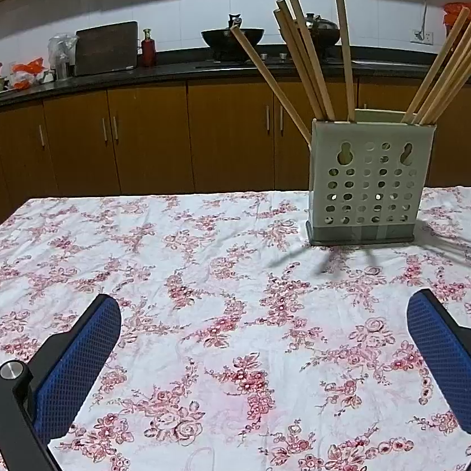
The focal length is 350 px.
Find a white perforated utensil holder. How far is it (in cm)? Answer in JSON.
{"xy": [366, 167], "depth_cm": 34.2}
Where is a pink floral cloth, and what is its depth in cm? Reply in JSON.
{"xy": [266, 404], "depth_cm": 19.8}
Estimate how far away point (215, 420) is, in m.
0.186
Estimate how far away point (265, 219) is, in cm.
43.8
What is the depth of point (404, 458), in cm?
15.0
